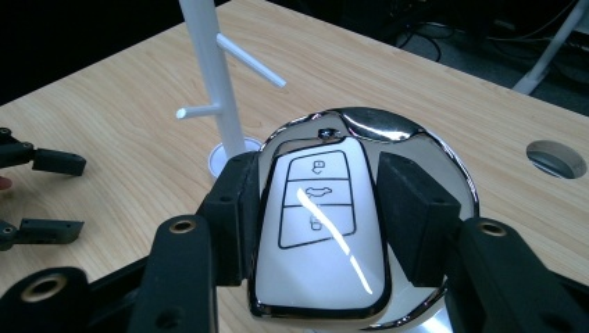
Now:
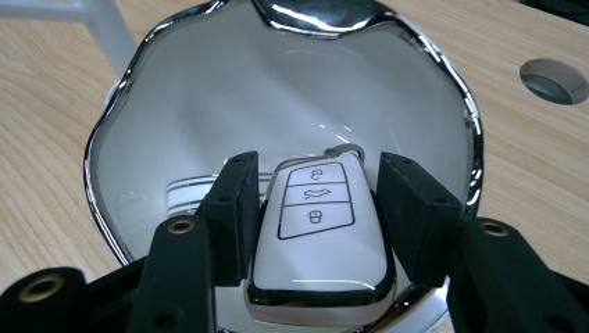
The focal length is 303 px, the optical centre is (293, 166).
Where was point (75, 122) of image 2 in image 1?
[182, 175]
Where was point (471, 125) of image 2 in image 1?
[472, 196]
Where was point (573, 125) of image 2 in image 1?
[572, 196]
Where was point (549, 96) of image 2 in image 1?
[553, 170]
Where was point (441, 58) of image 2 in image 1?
[453, 156]
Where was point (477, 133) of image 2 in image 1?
[475, 201]
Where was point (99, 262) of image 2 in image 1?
hidden
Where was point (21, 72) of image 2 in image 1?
[143, 136]
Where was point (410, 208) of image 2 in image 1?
on the gripper
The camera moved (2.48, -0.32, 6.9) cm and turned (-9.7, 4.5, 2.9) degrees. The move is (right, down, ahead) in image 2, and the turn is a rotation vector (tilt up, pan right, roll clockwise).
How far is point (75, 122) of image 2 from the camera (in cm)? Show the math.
Same point in image 1: (182, 175)
Lens distortion: small
With the camera's turn undone = (182, 175) rotated by (9.7, -4.5, -2.9) degrees = (152, 129)
Shift in x = 152 - 75 = 77 px
Pixels from centre = 152 - 293 = -141 px
Depth = (focal length * move right - pixels from centre * move ahead) / shift = (303 * 2.48 - (-141) * 6.9) / 77 = (751.44 - (-972.9)) / 77 = 1724.34 / 77 = 22.4 cm
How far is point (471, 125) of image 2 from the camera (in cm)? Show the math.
Same point in image 1: (472, 196)
Lens distortion: small
With the camera's turn undone = (472, 196) rotated by (9.7, -4.5, -2.9) degrees = (441, 136)
Shift in x = 441 - 471 = -30 px
Pixels from centre = 441 - 293 = 148 px
Depth = (focal length * move right - pixels from centre * move ahead) / shift = (303 * 2.48 - 148 * 6.9) / (-30) = (751.44 - 1021.2) / (-30) = -269.76 / (-30) = 9.0 cm
